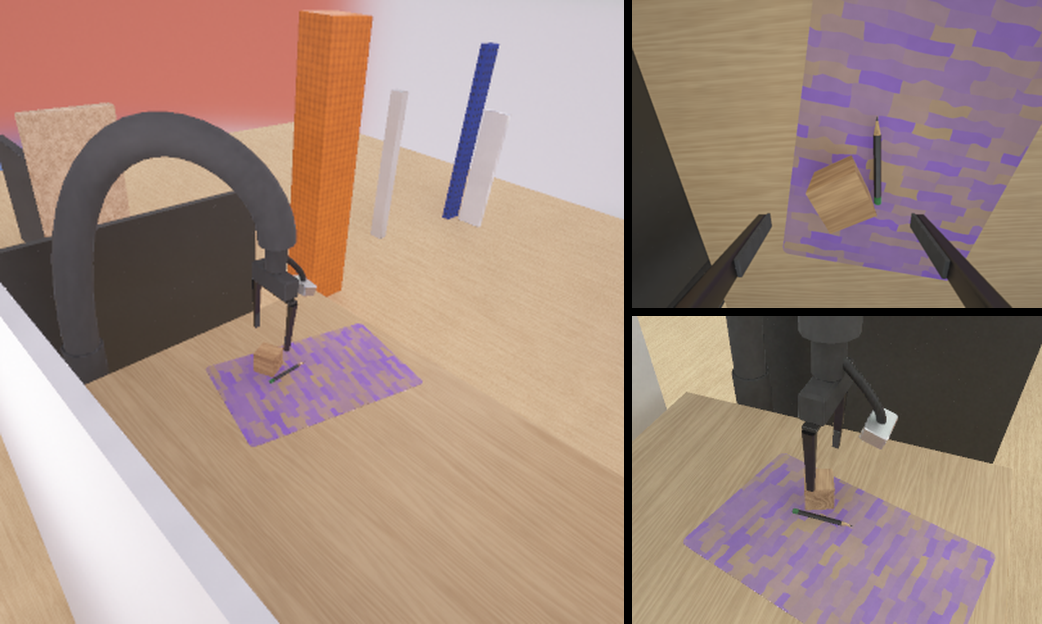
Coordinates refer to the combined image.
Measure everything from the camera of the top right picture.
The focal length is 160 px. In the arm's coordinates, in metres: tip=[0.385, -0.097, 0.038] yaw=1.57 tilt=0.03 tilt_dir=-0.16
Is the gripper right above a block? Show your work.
Block: at (840, 195)
Spot straight below the gripper: (840, 196)
Gap right in the picture ≈ 0.000 m
Gap up in the picture ≈ 0.001 m
Picture right, in the arm's axes = (cos(yaw), sin(yaw)) = (cos(1.57), sin(1.57)) = (0.001, 1.000)
Picture up, in the arm's axes = (-sin(yaw), cos(yaw)) = (-1.000, 0.001)
Move = gap right · picture right + gap up · picture up = 0.000 · (0.001, 1.000) + 0.001 · (-1.000, 0.001) = (-0.001, 0.000) m
Goal = tip + move = (0.385, -0.097) + (-0.001, 0.000) = (0.384, -0.097) m
Length of the move = √((-0.001)² + 0.000²) = 0.001 m
Lined up (within 0.02 m)? 0.001 < 0.02, so yes
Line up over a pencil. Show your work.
Pencil: at (877, 164)
Spot straight below the gripper: (840, 196)
Gap right in the picture ≈ 0.042 m
Gap up in the picture ≈ 0.016 m
Picture right, in the arm's axes = (cos(yaw), sin(yaw)) = (cos(1.57), sin(1.57)) = (0.001, 1.000)
Picture up, in the arm's axes = (-sin(yaw), cos(yaw)) = (-1.000, 0.001)
Move = gap right · picture right + gap up · picture up = 0.042 · (0.001, 1.000) + 0.016 · (-1.000, 0.001) = (-0.016, 0.042) m
Goal = tip + move = (0.385, -0.097) + (-0.016, 0.042) = (0.369, -0.055) m
Length of the move = √((-0.016)² + 0.042²) = 0.045 m
Lined up before moving (within 0.02 m)? 0.045 ≥ 0.02, so no
